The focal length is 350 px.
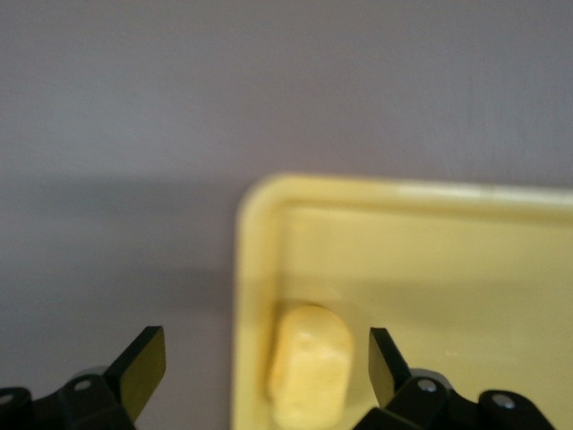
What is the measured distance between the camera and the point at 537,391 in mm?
276

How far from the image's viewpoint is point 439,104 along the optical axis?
0.253 metres

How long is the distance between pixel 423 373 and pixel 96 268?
0.274 m

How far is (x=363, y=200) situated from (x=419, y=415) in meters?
0.184

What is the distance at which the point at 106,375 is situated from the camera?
4.56 inches

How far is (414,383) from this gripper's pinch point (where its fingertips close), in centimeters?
7.7

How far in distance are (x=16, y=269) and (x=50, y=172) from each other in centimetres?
9.8

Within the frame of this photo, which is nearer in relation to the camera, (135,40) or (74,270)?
(135,40)

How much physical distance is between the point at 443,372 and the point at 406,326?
5.1 cm

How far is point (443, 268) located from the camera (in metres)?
0.270

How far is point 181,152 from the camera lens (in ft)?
0.917

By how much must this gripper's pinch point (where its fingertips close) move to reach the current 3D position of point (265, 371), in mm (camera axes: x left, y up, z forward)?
(10, -66, 127)

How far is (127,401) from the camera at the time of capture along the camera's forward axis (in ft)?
0.386

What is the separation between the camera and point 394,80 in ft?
0.829

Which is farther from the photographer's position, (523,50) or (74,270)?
(74,270)

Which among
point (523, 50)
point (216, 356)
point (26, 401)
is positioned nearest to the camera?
point (26, 401)

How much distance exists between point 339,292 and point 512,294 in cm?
13.4

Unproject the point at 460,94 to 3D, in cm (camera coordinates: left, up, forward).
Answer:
(-12.5, 9.1, 25.1)

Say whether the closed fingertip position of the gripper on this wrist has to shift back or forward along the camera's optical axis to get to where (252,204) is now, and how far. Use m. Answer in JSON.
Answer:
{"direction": "forward", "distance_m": 0.093}

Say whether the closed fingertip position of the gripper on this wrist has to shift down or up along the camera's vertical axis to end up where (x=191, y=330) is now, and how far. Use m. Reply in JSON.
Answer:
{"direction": "down", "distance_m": 0.035}

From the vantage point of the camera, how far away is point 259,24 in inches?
10.13

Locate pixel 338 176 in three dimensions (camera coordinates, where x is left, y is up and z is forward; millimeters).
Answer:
(-38, 32, 268)

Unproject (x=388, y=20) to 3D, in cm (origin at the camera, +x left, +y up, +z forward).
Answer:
(-7.1, 14.3, 24.8)

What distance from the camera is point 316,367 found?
25.3cm

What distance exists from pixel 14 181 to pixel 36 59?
0.344 feet

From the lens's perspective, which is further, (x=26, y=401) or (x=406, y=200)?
(x=406, y=200)

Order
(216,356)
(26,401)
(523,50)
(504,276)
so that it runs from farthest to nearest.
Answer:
(216,356) → (504,276) → (523,50) → (26,401)
